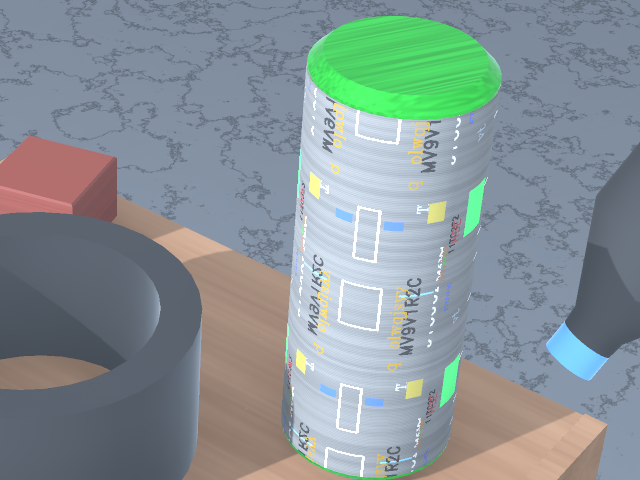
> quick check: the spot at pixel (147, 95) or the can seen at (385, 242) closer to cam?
It looks like the can seen at (385, 242) is nearer.
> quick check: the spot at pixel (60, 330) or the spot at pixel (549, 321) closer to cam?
It looks like the spot at pixel (60, 330) is nearer.
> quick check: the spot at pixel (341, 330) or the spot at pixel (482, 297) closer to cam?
It looks like the spot at pixel (341, 330) is nearer.
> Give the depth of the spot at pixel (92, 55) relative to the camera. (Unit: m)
Roughly 3.10 m from the viewpoint.
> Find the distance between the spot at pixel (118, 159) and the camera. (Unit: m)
Somewhere near 2.81 m.
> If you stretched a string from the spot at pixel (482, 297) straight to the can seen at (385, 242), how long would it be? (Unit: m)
Roughly 2.11 m.
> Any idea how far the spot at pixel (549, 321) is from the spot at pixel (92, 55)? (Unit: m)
Around 1.05 m, point to point.
